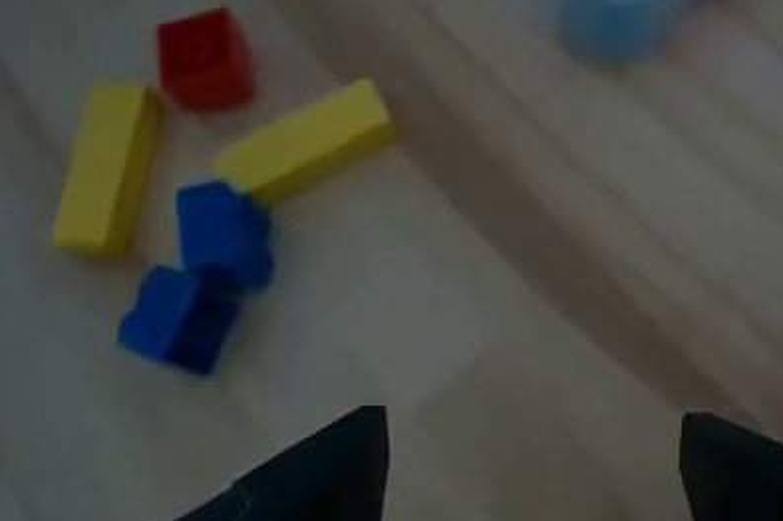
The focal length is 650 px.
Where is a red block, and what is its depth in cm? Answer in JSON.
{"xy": [203, 50], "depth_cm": 26.3}
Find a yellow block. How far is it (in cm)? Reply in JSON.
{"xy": [114, 146], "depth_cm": 26.4}
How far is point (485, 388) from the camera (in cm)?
23.8
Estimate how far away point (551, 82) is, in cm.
26.9
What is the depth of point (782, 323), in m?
0.234
